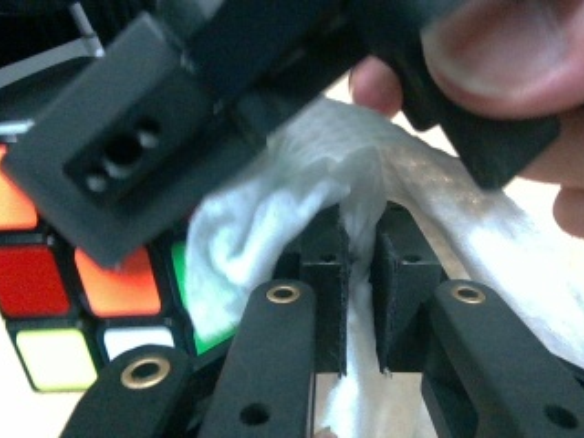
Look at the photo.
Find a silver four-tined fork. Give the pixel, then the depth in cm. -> No silver four-tined fork in view, so I can't say.
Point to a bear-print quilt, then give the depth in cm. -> I can't spot any bear-print quilt.
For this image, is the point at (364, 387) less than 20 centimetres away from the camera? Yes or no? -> Yes.
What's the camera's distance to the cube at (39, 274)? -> Roughly 6.5 centimetres.
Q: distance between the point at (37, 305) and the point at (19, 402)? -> Roughly 17.1 centimetres.
